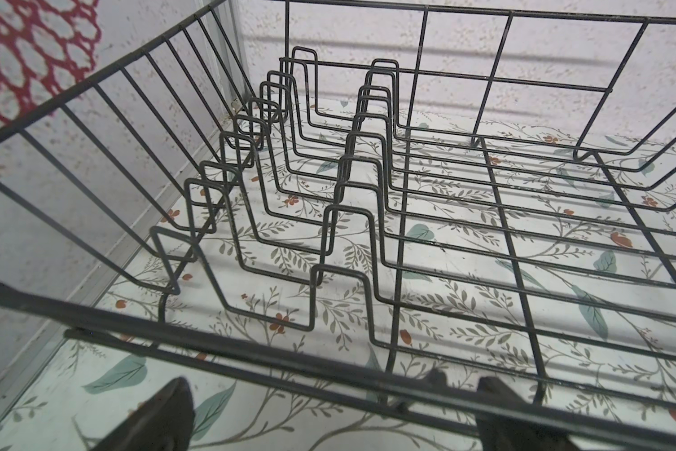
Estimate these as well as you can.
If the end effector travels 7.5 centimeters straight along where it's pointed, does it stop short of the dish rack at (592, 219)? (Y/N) Y
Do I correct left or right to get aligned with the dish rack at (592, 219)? right
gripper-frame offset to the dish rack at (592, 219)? right 23.4 centimeters, down 3.2 centimeters and forward 18.0 centimeters
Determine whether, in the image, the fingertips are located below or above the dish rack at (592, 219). below
